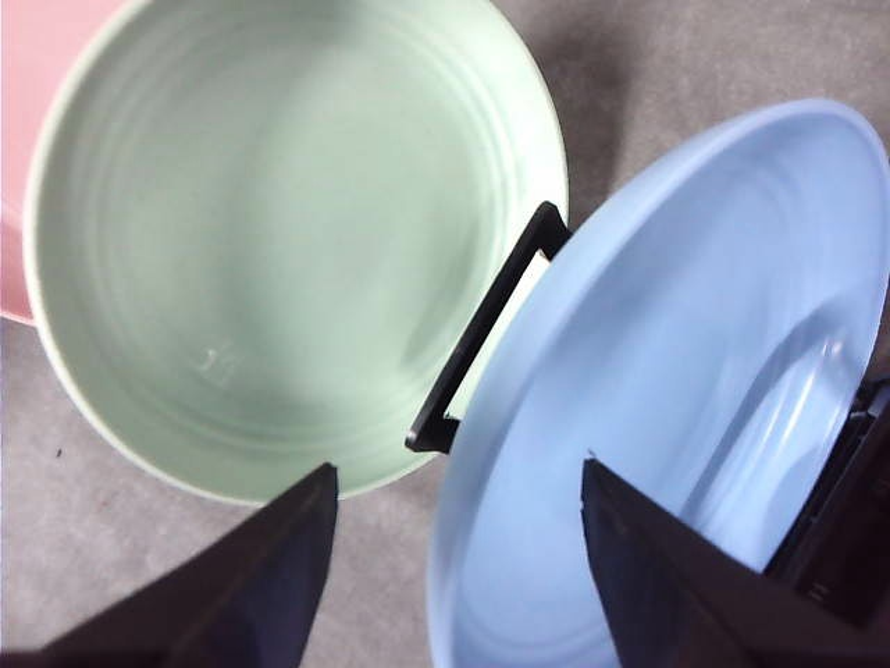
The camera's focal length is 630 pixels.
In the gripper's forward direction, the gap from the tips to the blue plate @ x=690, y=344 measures 0.08 meters.
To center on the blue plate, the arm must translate right.
